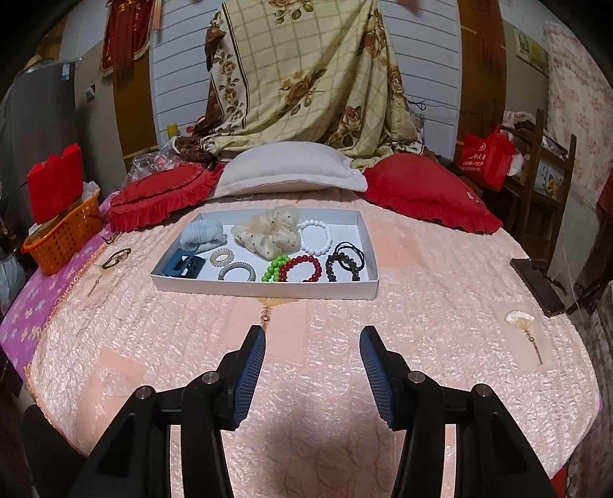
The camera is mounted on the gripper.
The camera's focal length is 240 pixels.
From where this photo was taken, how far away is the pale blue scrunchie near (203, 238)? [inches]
15.5 in

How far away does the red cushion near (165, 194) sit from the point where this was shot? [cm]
48.6 cm

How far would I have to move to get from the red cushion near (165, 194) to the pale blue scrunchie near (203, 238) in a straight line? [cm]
23.2 cm

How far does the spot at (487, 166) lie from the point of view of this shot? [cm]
79.9 cm

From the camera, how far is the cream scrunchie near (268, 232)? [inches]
15.4 in

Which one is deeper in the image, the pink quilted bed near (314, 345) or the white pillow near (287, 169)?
The white pillow

